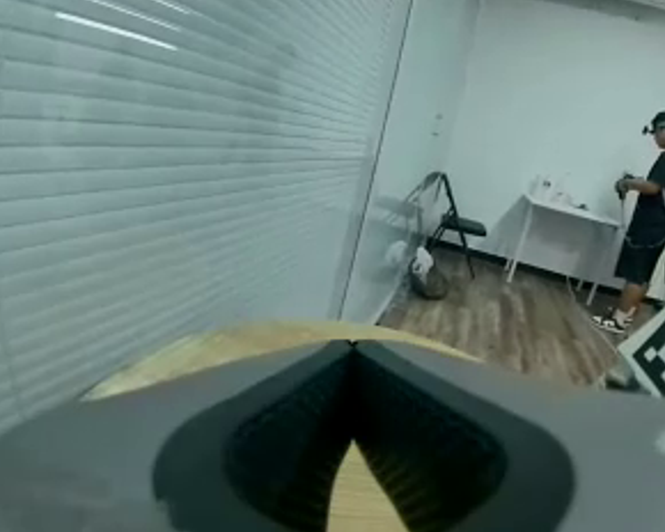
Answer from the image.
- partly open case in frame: no
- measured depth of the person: 1.89 m
